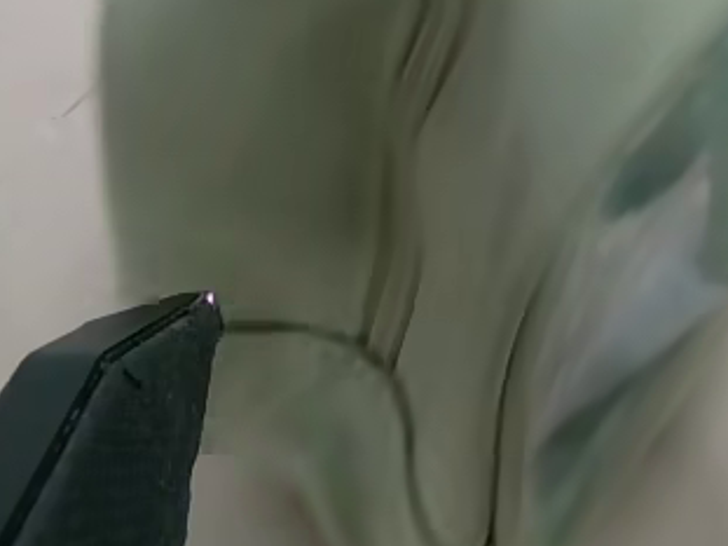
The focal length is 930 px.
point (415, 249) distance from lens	0.121m.
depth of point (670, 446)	0.225m.
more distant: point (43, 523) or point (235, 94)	Point (235, 94).
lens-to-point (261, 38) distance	0.109m.
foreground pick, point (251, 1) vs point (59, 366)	Point (59, 366).
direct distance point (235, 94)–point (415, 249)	0.030m.
